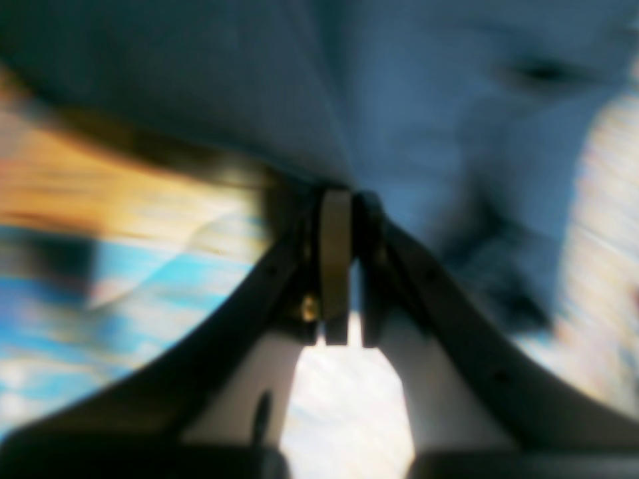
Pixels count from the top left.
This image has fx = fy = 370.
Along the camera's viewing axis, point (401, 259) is 8.4 cm out.
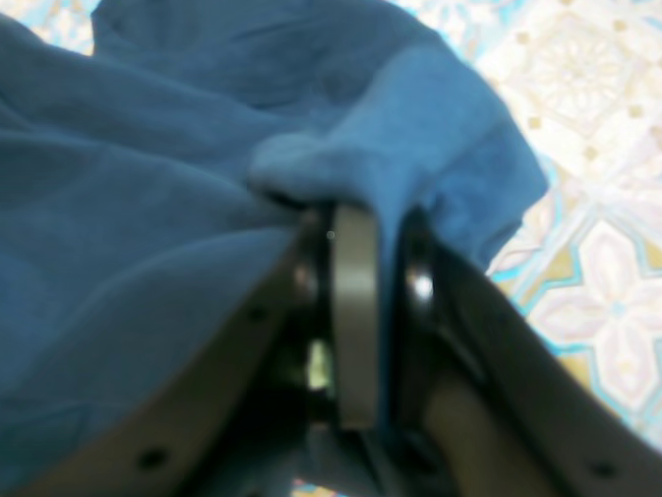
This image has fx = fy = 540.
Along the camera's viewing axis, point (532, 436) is 6.0 cm out.
